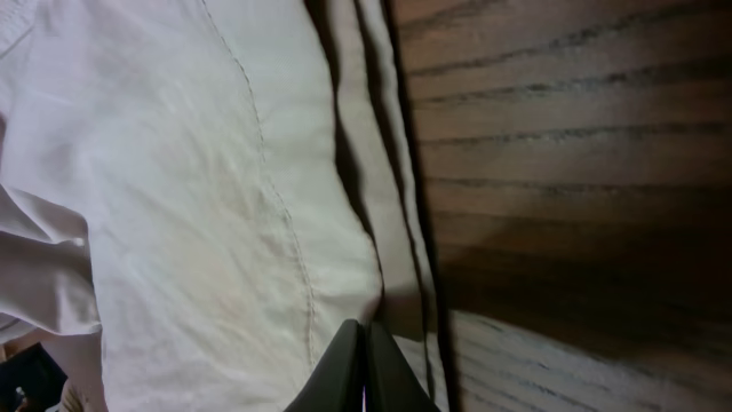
is the point at (x=519, y=40) more distant from the lens than the point at (x=291, y=150)
nope
How long would a straight line from the point at (x=304, y=45) to the point at (x=519, y=40) be?
about 55 mm
Next: the point at (x=602, y=223) or the point at (x=304, y=45), which is closer to the camera?
the point at (x=602, y=223)
Is the point at (x=187, y=230) at less than 400 mm from the camera?
yep
Camera distance of the point at (x=676, y=322)?
about 69 mm
How much distance separates the camera from the point at (x=480, y=81)?
about 75 mm
What's the as-the-crow-flies distance from the point at (x=676, y=322) to the point at (x=602, y=223)?
about 22 mm
